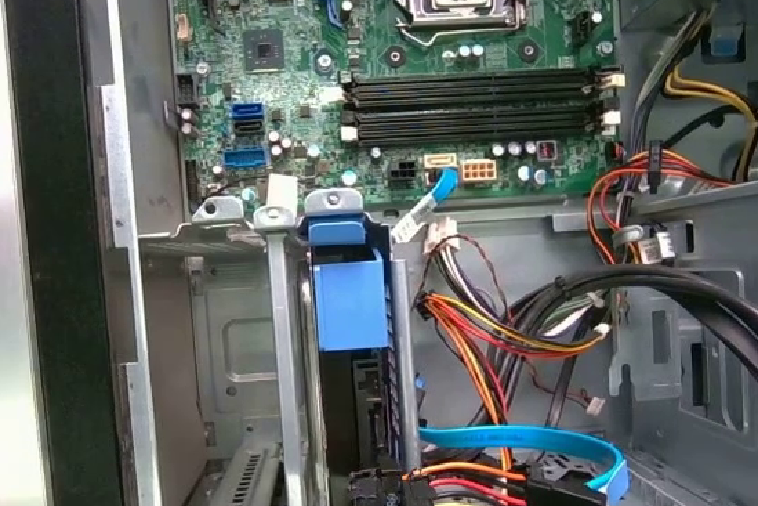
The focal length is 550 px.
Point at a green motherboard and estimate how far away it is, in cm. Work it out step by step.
Position in the image: (282, 33)
Edge pixels: (177, 80), (617, 80)
Size in the image = 617 - 177 = 440 px
Physical size ≈ 23.7 cm
Distance from the camera = focal length × physical size / size in the image = 550 × 23.7 / 440 = 29.6 cm
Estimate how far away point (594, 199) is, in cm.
30.7
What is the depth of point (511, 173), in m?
0.308
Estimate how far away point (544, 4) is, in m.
0.306
